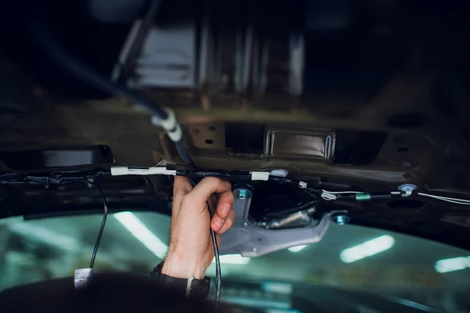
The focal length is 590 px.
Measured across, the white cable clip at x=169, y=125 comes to 20 mm.
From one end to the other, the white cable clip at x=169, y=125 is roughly 50 mm.
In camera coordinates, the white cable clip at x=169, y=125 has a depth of 831 mm.
